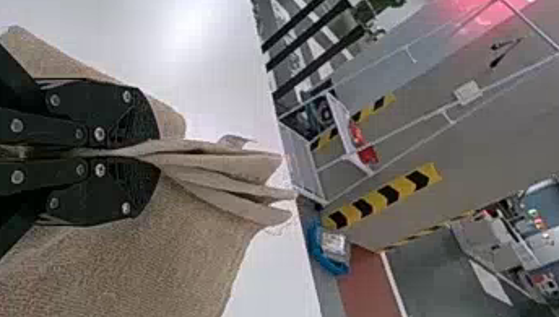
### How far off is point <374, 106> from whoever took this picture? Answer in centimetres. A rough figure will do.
249 centimetres

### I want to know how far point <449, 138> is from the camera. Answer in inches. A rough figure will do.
79 inches

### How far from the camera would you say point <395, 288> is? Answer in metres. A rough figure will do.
2.86 metres

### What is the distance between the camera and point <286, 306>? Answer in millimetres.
406 millimetres

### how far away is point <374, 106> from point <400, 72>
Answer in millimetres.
288 millimetres

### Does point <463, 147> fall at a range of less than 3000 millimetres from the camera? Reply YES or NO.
YES

